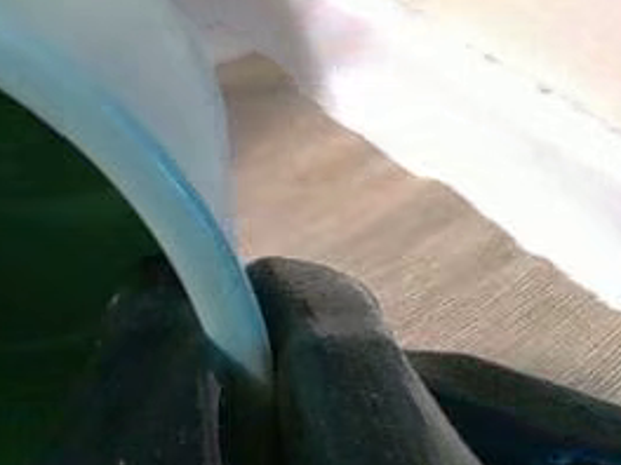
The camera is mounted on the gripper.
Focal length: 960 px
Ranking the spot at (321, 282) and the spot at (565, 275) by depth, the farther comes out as the spot at (565, 275).
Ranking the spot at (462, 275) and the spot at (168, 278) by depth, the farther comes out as the spot at (462, 275).
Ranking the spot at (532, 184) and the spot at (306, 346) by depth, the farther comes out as the spot at (532, 184).
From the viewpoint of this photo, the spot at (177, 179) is 70 millimetres away.
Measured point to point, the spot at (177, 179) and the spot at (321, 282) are 23 millimetres apart.
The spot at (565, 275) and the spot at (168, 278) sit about 243 millimetres from each other.
